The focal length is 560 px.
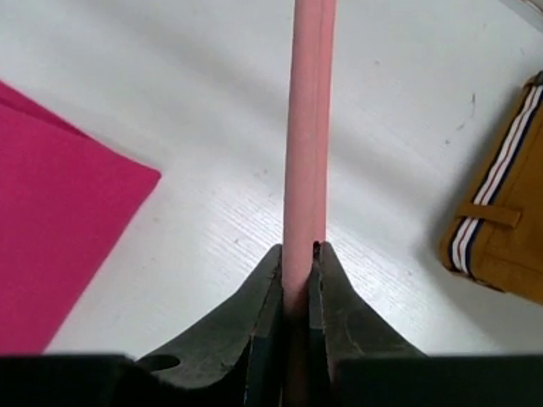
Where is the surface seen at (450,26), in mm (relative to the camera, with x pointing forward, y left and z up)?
(504, -168, 167)

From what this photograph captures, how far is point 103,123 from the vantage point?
1.368 feet

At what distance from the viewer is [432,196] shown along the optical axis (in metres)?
0.459

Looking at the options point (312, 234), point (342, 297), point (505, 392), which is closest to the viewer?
point (505, 392)

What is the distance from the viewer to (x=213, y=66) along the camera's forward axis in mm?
445

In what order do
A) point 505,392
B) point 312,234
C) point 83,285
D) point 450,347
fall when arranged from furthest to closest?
point 450,347 > point 83,285 > point 312,234 > point 505,392

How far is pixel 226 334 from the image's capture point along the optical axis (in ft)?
0.287

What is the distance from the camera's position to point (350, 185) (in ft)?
1.463

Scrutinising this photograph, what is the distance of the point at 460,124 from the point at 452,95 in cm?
2.9

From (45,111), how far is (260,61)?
16.6 cm

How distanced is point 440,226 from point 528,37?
22.5cm

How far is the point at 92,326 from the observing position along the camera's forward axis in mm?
385

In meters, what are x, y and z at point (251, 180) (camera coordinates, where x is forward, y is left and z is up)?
(0.430, 0.014, 0.017)

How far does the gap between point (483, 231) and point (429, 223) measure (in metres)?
0.057

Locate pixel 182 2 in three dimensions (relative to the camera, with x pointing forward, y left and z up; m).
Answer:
(0.452, 0.071, 0.163)

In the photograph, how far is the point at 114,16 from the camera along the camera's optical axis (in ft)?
1.435

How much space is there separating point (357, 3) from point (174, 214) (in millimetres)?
249

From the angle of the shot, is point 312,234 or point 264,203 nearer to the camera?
point 312,234

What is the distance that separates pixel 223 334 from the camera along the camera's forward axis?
3.44 inches

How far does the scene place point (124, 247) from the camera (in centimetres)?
40.0

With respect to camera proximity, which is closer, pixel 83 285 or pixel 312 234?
pixel 312 234

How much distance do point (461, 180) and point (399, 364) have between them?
464mm

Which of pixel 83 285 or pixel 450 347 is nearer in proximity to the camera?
pixel 83 285
